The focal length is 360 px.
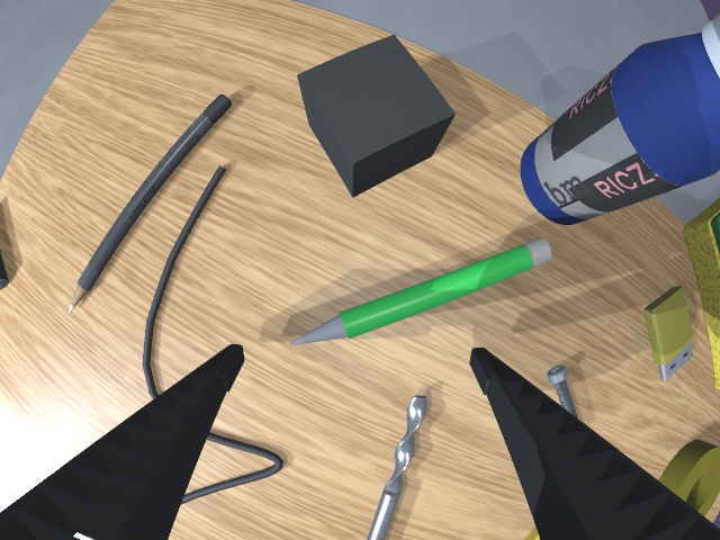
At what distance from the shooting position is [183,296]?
142mm

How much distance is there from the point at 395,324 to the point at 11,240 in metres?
0.224

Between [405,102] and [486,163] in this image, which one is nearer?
[405,102]

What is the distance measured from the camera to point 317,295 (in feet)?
0.470

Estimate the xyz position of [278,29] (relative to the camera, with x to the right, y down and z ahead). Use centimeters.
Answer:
(-4.2, -12.3, 15.3)

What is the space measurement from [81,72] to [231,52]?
106mm

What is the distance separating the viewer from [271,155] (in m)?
0.147

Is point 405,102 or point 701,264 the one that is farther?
point 701,264

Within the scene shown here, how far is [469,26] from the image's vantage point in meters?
0.157

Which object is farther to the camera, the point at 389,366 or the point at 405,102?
the point at 389,366

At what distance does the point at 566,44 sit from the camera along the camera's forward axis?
0.158 m

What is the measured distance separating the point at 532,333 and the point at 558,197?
0.060 metres

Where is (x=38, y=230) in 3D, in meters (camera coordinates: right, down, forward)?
(-0.178, -0.022, 0.142)

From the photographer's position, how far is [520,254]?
0.445ft

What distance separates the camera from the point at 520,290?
0.145 metres

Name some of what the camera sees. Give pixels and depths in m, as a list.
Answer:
- bolt [561,387]: 0.135 m
- pen [431,293]: 0.133 m
- plug [669,331]: 0.137 m
- bottle [631,133]: 0.076 m
- block [374,113]: 0.109 m

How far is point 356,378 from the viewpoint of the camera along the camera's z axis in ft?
0.463

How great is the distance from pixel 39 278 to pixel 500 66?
10.59 inches
